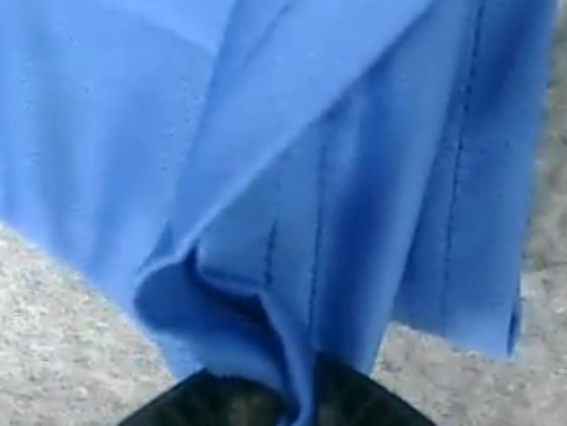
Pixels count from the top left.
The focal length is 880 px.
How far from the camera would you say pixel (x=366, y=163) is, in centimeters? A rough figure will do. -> 14 centimeters
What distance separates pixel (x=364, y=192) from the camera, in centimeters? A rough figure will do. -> 14 centimeters
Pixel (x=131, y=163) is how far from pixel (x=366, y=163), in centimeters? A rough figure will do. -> 5 centimeters
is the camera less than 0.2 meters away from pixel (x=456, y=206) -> yes
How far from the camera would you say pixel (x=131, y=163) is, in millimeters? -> 160 millimeters
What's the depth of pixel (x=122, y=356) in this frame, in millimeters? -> 209 millimeters
